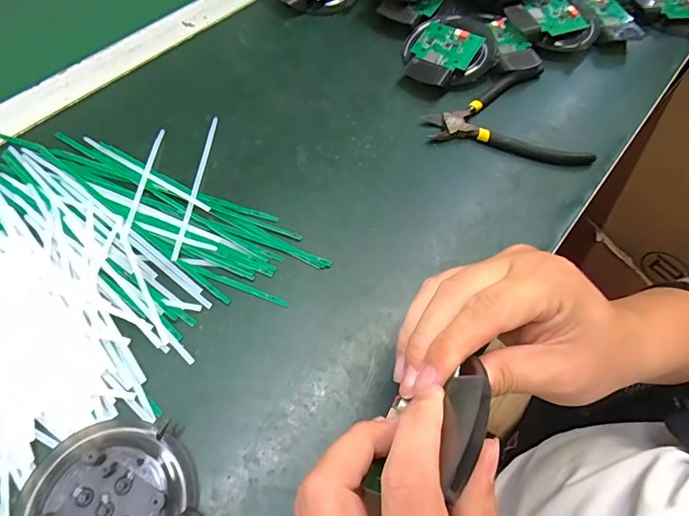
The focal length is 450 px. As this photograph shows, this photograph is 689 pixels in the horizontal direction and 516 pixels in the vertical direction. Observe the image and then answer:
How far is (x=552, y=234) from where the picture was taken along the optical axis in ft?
1.159

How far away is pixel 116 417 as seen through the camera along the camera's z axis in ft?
0.928

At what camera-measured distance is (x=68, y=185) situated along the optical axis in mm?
359

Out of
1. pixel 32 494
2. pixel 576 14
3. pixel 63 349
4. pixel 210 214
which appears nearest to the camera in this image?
pixel 32 494

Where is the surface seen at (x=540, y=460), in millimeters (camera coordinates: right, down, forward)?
(161, 165, 375)

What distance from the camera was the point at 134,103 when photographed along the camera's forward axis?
0.408 m

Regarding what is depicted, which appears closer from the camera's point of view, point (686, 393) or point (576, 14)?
point (686, 393)

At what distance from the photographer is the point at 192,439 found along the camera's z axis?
284 millimetres

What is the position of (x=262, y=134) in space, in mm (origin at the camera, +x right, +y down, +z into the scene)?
(-72, -109, 395)

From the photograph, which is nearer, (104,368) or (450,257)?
(104,368)

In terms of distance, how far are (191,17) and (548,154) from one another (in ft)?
1.259

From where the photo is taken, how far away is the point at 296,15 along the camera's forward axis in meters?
0.467

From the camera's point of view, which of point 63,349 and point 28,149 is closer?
point 63,349

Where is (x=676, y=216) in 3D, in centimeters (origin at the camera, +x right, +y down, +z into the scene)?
(54.2, -6.8, 71.0)

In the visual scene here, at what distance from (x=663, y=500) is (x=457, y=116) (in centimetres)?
31.3

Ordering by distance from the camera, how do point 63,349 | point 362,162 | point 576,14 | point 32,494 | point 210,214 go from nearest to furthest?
point 32,494 < point 63,349 < point 210,214 < point 362,162 < point 576,14

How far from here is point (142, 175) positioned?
36.6 centimetres

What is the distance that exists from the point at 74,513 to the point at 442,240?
0.927 feet

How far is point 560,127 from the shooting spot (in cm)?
41.3

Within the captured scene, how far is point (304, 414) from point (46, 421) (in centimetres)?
15.1

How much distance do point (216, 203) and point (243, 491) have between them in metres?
0.200

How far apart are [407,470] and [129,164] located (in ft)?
1.068

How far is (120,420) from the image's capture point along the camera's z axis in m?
0.283
